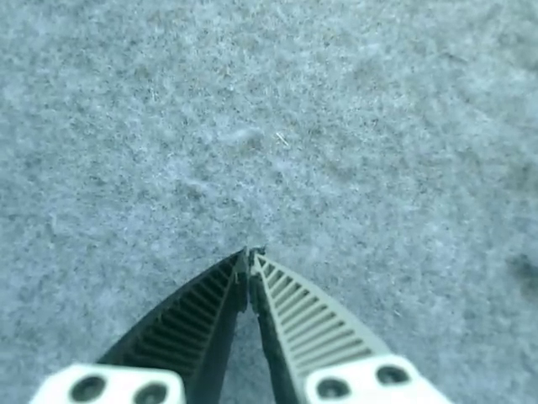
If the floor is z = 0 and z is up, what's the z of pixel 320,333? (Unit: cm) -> 4.5
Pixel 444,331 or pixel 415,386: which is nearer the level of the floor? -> pixel 444,331
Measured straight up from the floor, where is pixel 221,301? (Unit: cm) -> 3.3
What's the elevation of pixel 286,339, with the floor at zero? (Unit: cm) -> 4.7
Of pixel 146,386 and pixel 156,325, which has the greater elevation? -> pixel 146,386
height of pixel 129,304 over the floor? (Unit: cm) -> 0.0
